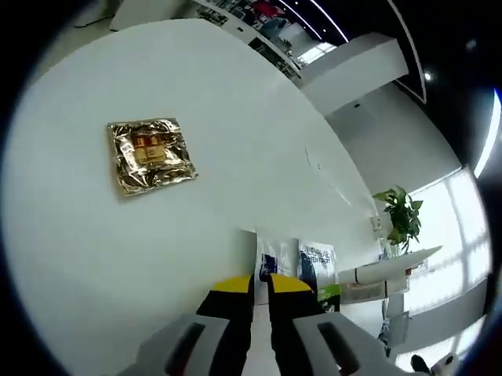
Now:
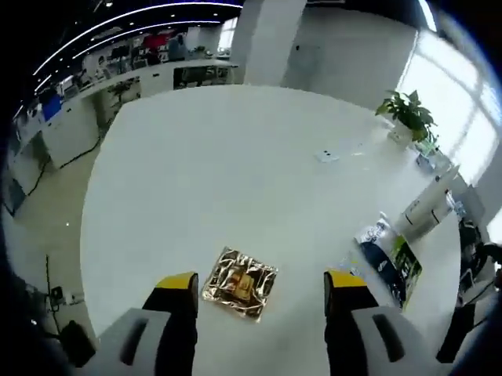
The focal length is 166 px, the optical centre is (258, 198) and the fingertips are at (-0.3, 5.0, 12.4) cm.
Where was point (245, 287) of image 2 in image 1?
[148, 154]
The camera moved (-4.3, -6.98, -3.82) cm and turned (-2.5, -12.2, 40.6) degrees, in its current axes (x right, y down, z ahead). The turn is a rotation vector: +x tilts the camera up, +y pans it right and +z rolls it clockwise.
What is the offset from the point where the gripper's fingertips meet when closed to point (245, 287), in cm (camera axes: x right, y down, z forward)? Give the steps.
Same point in image 1: (148, 154)
Lens distortion: too large to triangulate
Depth by eye ≈ 14.6 cm
Right of the camera ≈ -1.2 cm
Down from the camera ≈ 8.8 cm
From the fingertips = (right, down, depth) − fingertips = (-1.2, 8.8, 14.6) − (-0.3, 5.0, 12.4) = (-0.9, 3.8, 2.2) cm
Is that point where the fingertips would close? no
